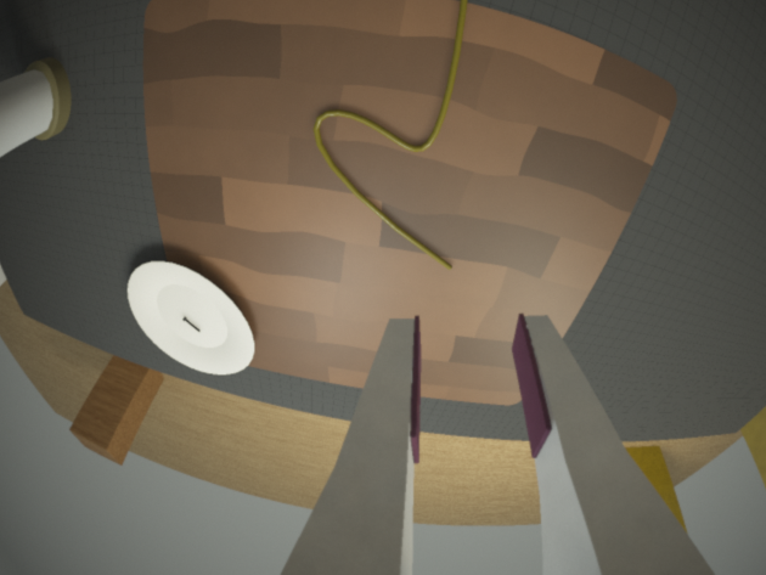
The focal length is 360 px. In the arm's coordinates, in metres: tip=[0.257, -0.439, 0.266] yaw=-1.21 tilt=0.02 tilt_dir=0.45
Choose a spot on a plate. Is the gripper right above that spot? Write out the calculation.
Plate: pixel (201, 306)
Going straight down, the gripper lands at: (443, 144)
Error right in the image ≈ -0.275 m
Error up in the image ≈ -0.158 m
Image right, in the arm's axes = (cos(yaw), sin(yaw)) = (cos(-1.21), sin(-1.21)) = (0.353, -0.936)
Image up, in the arm's axes = (-sin(yaw), cos(yaw)) = (0.936, 0.353)
Move = error right × image right + error up × image up = -0.275 × (0.353, -0.936) + (-0.158) × (0.936, 0.353) = (-0.245, 0.202) m
New position = tip + move = (0.257, -0.439) + (-0.245, 0.202) = (0.012, -0.237) m
Length of the move = √((-0.245)² + 0.202²) = 0.318 m
Lined up (within 0.02 m)? 0.318 ≥ 0.02, so no
